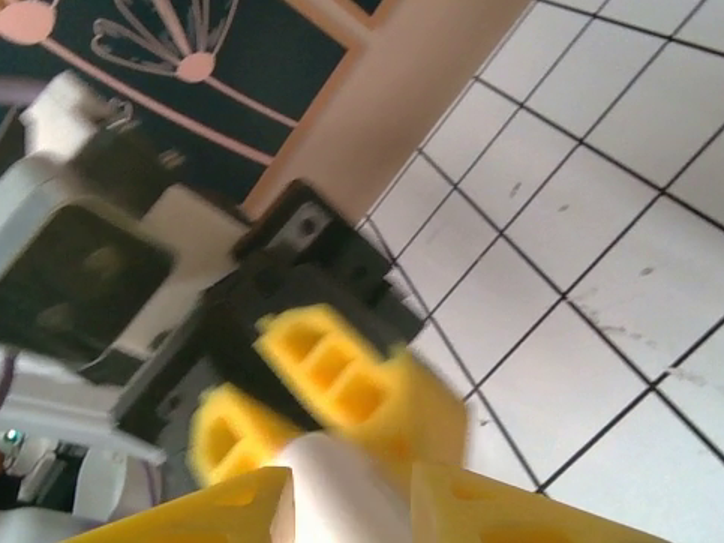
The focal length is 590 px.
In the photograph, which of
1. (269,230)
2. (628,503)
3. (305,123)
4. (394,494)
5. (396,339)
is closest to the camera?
(394,494)

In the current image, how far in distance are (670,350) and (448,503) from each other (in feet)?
1.143

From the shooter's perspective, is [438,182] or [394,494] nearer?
[394,494]

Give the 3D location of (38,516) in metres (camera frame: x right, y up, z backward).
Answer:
(-0.370, -0.280, -0.654)

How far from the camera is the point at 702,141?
16.38 inches

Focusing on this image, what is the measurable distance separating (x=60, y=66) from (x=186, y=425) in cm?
59.1

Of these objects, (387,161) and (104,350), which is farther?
(387,161)

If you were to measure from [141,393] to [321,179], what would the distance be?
1.989 ft

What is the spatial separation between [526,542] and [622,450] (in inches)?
13.35

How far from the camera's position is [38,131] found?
0.154m

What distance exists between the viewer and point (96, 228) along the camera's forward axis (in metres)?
0.133

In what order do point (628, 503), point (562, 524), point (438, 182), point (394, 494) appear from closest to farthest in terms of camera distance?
1. point (562, 524)
2. point (394, 494)
3. point (628, 503)
4. point (438, 182)

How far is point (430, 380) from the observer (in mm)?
137

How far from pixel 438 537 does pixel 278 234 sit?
128mm

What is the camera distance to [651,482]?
349mm

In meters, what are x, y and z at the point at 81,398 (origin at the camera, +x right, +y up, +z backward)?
(-0.215, -0.097, -0.443)

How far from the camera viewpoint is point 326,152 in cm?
74.3

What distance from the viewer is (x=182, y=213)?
0.170 meters

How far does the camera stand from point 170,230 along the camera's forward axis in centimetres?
16.9

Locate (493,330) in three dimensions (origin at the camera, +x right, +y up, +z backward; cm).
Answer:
(10.8, -4.9, -49.0)

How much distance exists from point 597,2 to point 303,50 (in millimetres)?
310

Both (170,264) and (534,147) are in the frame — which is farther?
(534,147)

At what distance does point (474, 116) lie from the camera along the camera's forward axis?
639mm
